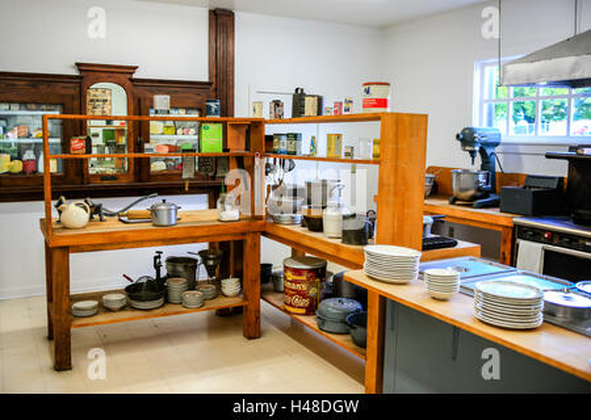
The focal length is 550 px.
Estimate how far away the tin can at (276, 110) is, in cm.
434.8
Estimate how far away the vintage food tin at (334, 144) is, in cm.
381.1
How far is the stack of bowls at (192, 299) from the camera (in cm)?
414.1
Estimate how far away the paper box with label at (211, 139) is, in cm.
424.6
